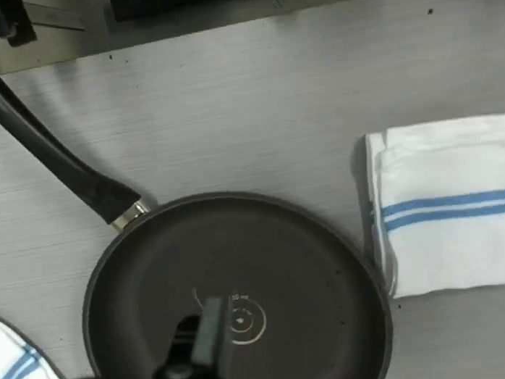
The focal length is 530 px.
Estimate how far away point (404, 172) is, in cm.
49.6
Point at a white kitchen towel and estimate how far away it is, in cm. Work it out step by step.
Location: (451, 166)
Endpoints: (449, 120), (466, 287)
Size in the image = sqrt((466 - 449)**2 + (287 - 120)**2) = 168 px
True size ~ 16.7 cm
Distance from the camera = focal length * true size / size in the image = 530 * 16.7 / 168 = 52.7 cm
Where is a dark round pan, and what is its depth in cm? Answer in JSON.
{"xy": [239, 246], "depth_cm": 55.5}
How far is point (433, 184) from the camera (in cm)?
50.2
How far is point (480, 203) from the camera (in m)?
0.506
